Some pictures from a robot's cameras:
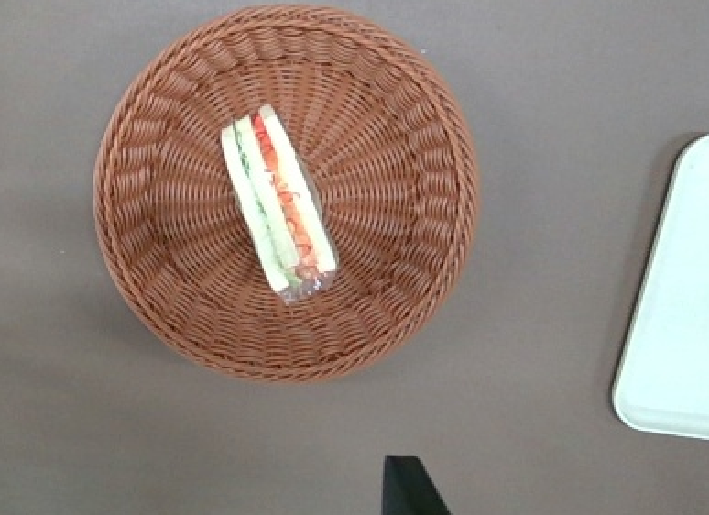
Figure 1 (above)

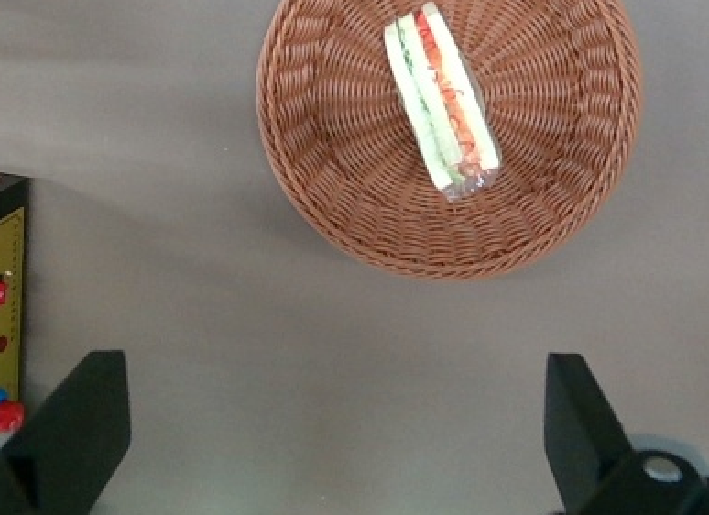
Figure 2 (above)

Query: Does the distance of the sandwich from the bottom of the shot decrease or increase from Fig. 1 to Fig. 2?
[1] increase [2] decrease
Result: [1]
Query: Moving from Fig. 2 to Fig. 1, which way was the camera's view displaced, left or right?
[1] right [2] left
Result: [1]
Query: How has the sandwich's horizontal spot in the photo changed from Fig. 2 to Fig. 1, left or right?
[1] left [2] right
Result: [1]
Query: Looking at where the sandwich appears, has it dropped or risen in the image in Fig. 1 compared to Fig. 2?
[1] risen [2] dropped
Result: [2]
